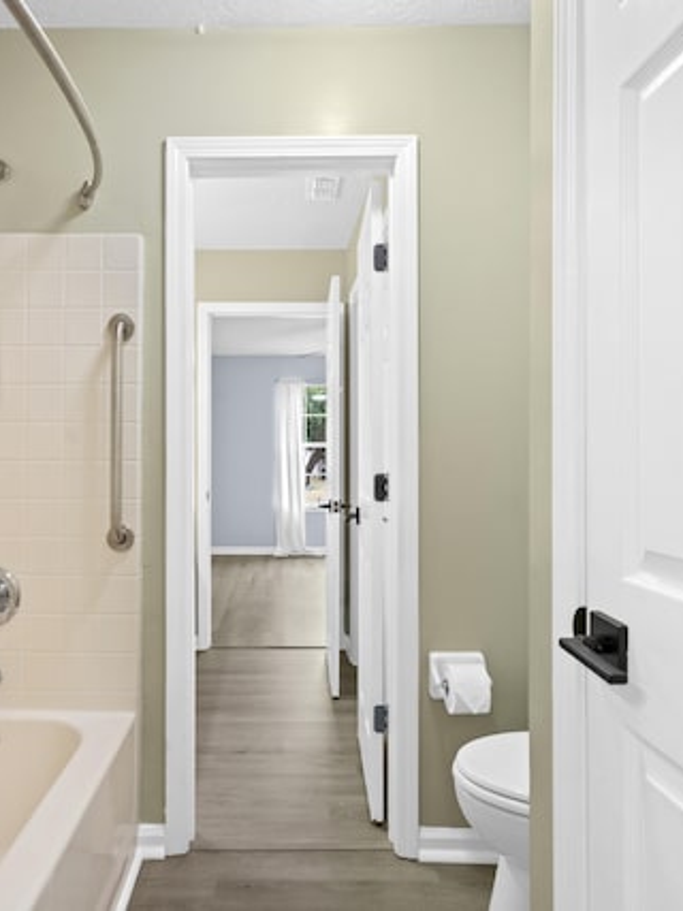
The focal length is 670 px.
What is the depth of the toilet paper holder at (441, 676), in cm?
196.7
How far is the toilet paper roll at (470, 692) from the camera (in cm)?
186.1
